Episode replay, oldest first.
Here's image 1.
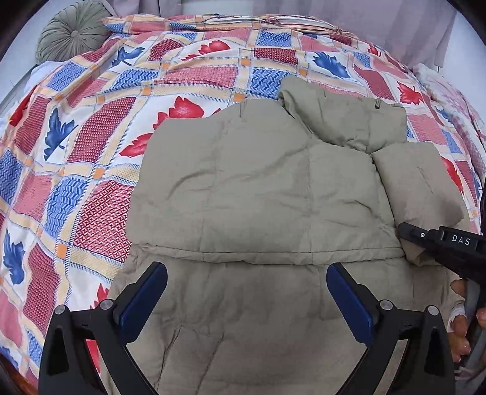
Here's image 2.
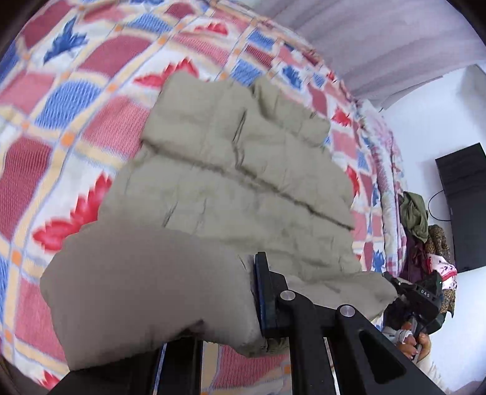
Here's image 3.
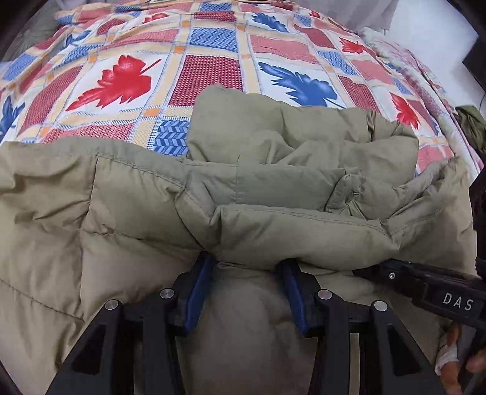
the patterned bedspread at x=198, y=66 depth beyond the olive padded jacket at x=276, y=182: 142 mm
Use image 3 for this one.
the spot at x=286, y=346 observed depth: 83 mm
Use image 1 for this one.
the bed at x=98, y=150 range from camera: 232 mm
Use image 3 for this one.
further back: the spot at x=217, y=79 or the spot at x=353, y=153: the spot at x=217, y=79
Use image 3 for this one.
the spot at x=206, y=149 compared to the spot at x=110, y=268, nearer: the spot at x=110, y=268
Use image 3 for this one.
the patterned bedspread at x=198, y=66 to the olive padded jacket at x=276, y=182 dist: 262 mm
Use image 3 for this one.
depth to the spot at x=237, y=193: 106 mm
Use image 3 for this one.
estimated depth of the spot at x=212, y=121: 139 mm
